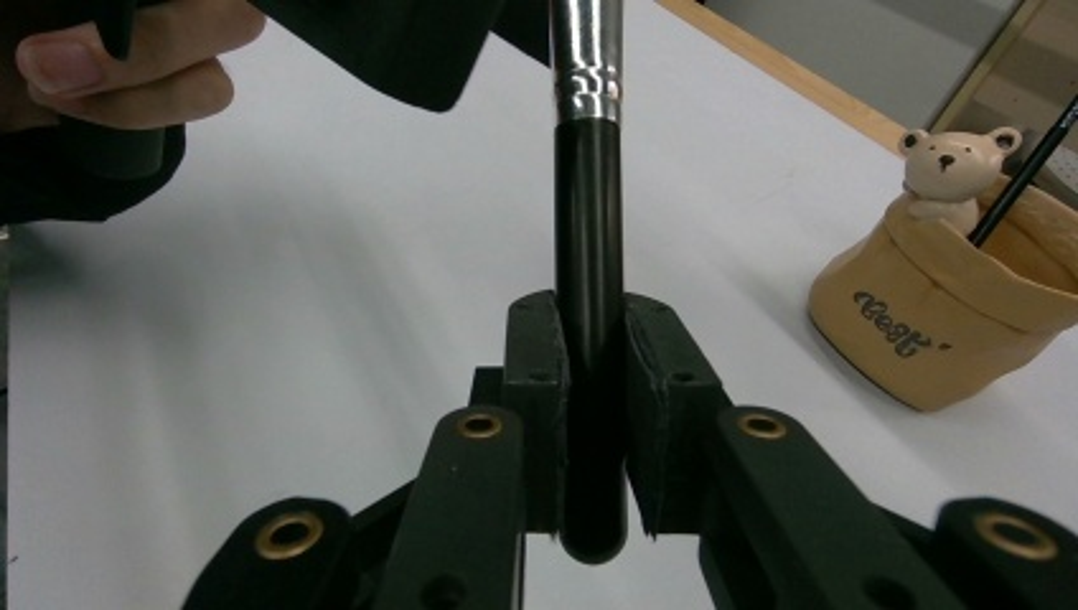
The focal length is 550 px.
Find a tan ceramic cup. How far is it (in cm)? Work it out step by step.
Pixel: (936, 311)
Edges: (888, 210), (1030, 359)
Size in the image = √((1030 - 888)² + (359 - 210)²) = 206 px
True size ≈ 7.5 cm
Depth = focal length · true size / size in the image = 550 · 7.5 / 206 = 20.0 cm
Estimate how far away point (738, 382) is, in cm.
23.7
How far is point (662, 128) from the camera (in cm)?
37.2
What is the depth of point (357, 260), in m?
0.256
